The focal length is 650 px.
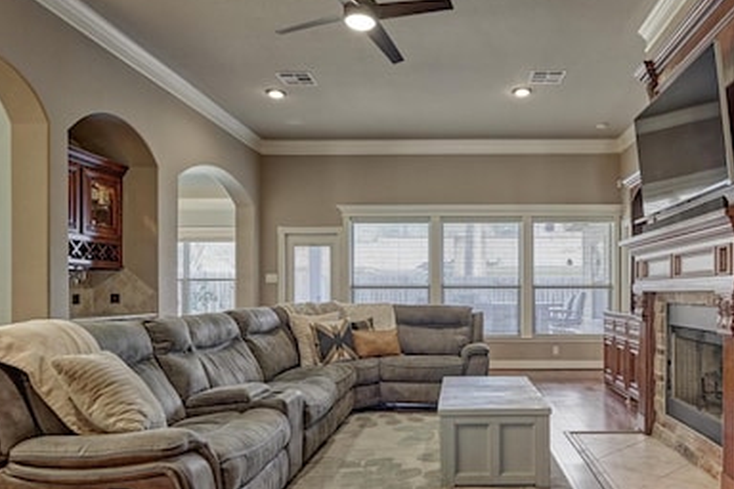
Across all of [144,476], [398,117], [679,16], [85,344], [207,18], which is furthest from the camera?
[398,117]

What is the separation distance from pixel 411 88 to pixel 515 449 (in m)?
3.96

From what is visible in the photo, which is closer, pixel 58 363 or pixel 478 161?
pixel 58 363

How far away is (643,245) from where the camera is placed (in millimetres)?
4603

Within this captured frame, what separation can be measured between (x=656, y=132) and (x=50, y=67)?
158 inches

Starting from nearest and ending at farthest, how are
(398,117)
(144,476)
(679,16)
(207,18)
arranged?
(144,476)
(679,16)
(207,18)
(398,117)

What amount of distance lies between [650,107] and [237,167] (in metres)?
5.05

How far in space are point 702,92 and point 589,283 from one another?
494 cm

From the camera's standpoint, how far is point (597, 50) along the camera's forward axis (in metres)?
5.23

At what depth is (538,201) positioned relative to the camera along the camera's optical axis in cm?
822

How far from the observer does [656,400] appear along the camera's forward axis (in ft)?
14.6

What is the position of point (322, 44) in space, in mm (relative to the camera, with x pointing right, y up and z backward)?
(-325, 1559, -5356)

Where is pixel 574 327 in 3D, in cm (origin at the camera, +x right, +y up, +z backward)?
(268, -107, -811)

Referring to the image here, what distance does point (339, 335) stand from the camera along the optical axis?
579 centimetres

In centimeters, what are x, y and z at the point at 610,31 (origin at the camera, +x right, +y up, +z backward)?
(185, 161, -485)

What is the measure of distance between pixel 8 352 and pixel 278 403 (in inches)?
50.4

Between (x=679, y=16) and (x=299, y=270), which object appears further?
(x=299, y=270)

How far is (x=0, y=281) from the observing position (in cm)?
480

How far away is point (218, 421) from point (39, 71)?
270 centimetres

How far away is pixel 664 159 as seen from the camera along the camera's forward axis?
411cm

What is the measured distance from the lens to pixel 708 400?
3.79 meters

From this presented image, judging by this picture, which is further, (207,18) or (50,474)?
(207,18)

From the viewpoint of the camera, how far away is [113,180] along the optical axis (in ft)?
19.8
